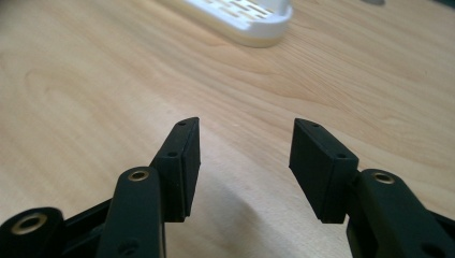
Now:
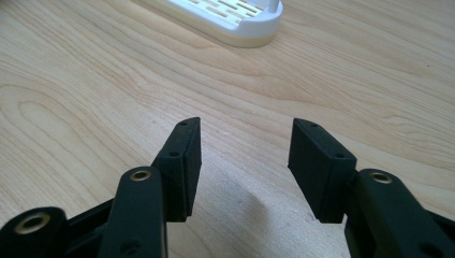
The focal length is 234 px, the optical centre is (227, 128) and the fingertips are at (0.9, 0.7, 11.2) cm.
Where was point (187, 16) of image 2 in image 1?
[201, 15]
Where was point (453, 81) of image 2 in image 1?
[448, 87]
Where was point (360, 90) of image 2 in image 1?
[360, 92]
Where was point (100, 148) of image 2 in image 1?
[117, 136]
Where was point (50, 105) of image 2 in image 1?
[72, 93]
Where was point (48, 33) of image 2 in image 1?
[73, 24]
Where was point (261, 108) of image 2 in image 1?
[268, 103]
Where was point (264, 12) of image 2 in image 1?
[274, 14]
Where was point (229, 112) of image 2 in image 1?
[238, 106]
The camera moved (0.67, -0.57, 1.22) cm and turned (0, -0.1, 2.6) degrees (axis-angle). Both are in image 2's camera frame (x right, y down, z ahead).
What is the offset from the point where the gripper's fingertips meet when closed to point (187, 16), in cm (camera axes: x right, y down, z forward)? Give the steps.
Same point in image 1: (201, 15)
Lens distortion: small
With the camera's turn undone = (201, 15) rotated by (0, 0.1, -2.6) degrees = (196, 16)
Shift in x = 196 - 187 = 9 px, too small to triangulate
Estimated depth: about 20.6 cm
Right of the camera = (x - centre x) * depth / focal length = (187 - 227) * 20.6 / 234 = -3.5 cm
Down from the camera = (y - centre y) * depth / focal length = (16 - 128) * 20.6 / 234 = -9.9 cm
Offset = (right, down, depth) - fingertips = (-3.5, -9.9, 20.6) - (0.9, 0.7, 11.2) = (-4.4, -10.6, 9.4) cm
Between the fingers? no
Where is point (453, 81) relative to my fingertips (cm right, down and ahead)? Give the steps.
Same point in image 1: (448, 87)
Lens distortion: small
With the camera's turn undone = (448, 87) rotated by (0, 0.1, -2.6) degrees = (447, 77)
Shift in x = 447 - 453 = -6 px, too small to triangulate
Estimated depth: about 21.2 cm
Right of the camera: about 20.7 cm
Down from the camera: about -4.3 cm
Offset = (right, down, depth) - fingertips = (20.7, -4.3, 21.2) - (0.9, 0.7, 11.2) = (19.8, -5.0, 10.0) cm
Between the fingers? no
